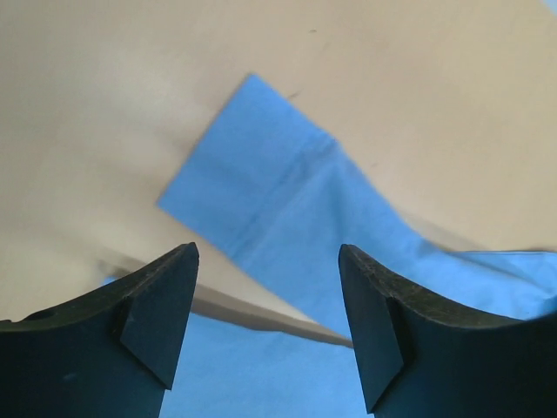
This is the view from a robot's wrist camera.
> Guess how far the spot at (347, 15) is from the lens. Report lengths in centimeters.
Roughly 22.1 centimeters from the viewpoint.
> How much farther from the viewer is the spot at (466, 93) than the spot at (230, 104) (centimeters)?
Just about 3.4 centimeters.
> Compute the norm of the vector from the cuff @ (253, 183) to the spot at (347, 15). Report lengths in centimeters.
Approximately 12.6 centimeters.
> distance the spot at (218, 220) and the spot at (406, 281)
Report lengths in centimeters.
I get 15.2 centimeters.
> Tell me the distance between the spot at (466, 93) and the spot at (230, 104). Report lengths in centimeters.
My estimate is 17.4 centimeters.
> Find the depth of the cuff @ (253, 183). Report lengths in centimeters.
Roughly 22.3 centimeters.
